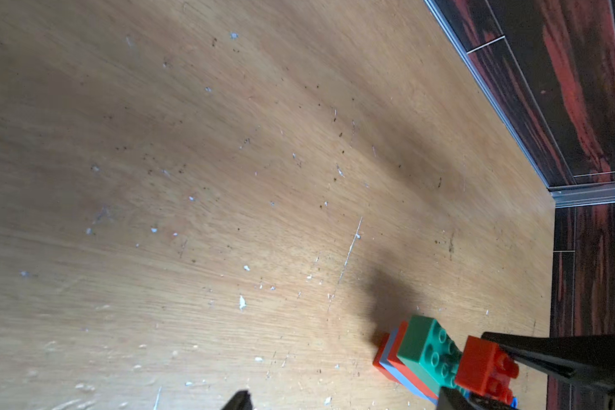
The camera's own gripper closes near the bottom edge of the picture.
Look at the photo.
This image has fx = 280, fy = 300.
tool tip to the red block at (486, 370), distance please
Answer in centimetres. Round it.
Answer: 13 centimetres in a straight line.
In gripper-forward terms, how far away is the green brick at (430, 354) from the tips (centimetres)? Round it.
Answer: 8 centimetres more.
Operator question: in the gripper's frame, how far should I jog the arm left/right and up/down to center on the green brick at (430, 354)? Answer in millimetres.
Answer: Shift 62 millimetres to the right and 63 millimetres down.
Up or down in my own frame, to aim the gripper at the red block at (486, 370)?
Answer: In the gripper's own frame, the vertical direction toward the red block at (486, 370) is down.
